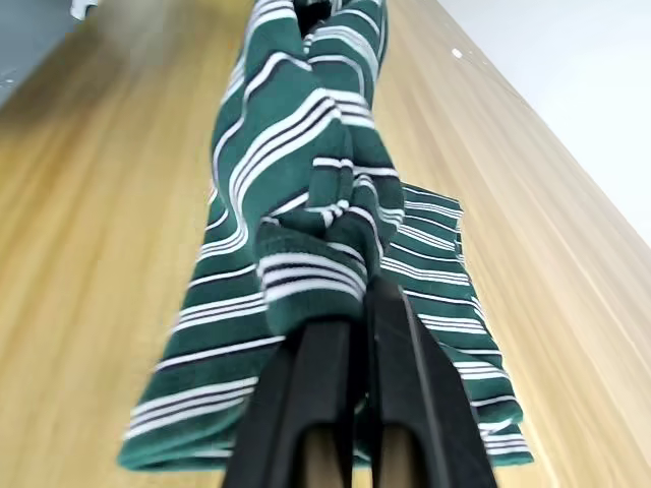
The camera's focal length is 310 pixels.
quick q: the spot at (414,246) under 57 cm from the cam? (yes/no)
Yes
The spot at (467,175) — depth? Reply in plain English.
Maybe 38.1 cm.
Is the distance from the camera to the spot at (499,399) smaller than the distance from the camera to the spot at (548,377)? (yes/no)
Yes
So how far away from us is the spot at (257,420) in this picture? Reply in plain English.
Its depth is about 6.0 cm.
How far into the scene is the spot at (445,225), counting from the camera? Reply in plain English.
The camera is 28.5 cm from the spot at (445,225).
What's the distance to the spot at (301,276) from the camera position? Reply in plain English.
Somewhere near 7.2 cm.
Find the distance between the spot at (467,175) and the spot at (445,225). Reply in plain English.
That's roughly 13.6 cm.
